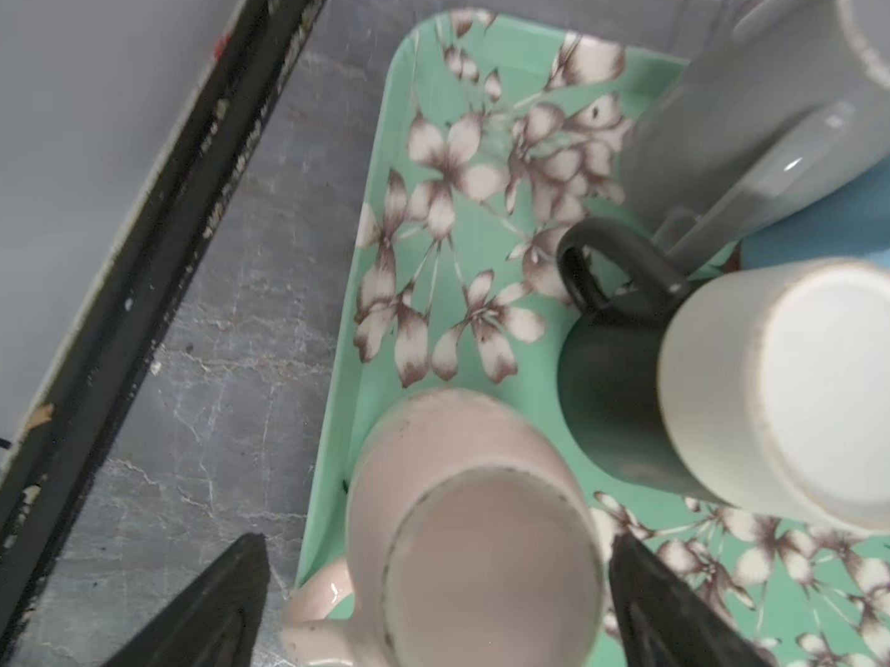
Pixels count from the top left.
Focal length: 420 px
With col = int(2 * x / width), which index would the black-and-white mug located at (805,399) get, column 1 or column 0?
Column 1.
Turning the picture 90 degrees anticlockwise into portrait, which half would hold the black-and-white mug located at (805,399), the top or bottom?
Top.
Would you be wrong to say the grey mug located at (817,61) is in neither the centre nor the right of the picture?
Yes.
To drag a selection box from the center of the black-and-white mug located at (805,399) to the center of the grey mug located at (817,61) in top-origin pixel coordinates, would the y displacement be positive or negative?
Negative.
